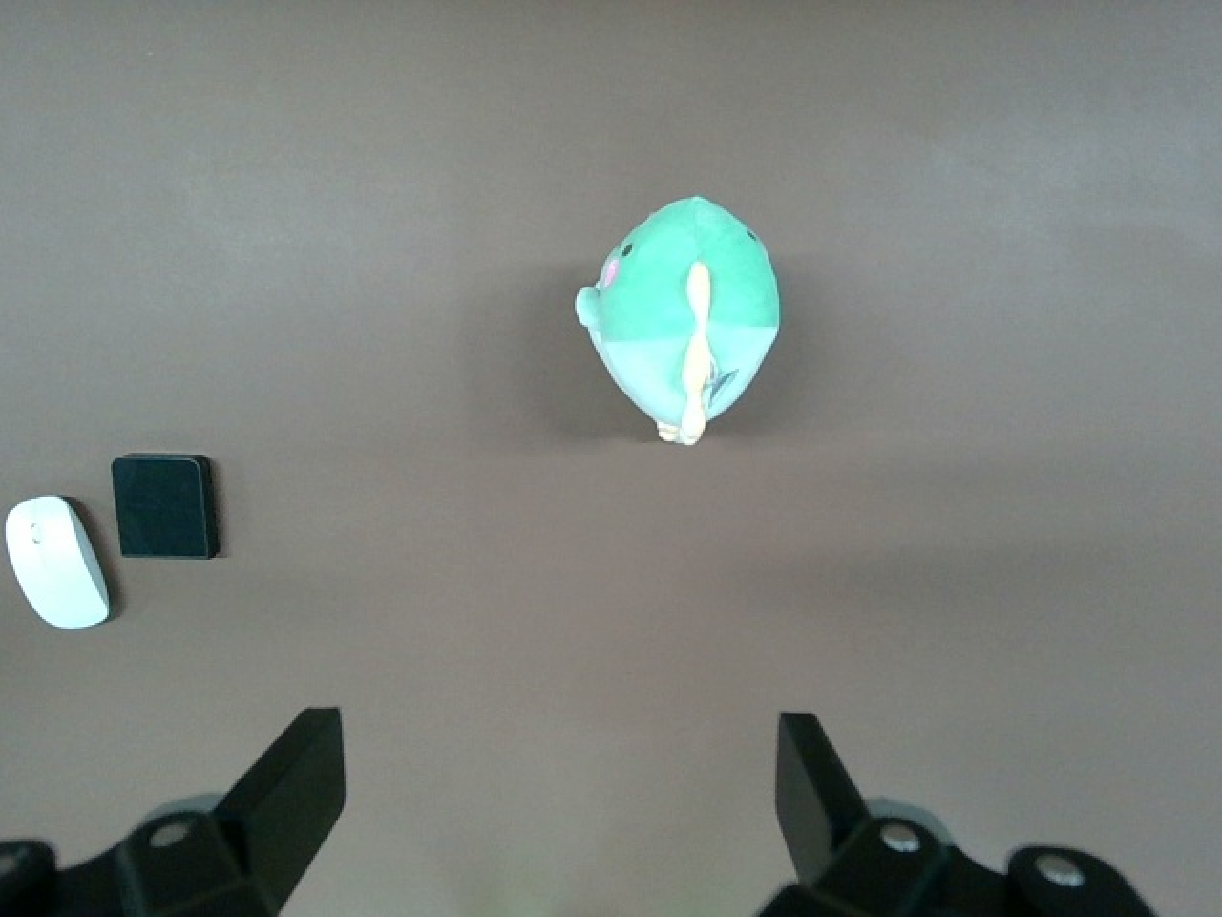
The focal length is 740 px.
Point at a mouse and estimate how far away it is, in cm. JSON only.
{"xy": [52, 554], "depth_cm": 58.3}
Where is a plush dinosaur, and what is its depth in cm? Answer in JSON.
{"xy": [680, 314], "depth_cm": 38.9}
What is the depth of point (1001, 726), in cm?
62.6
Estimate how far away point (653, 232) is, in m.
0.402
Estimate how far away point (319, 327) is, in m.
0.570
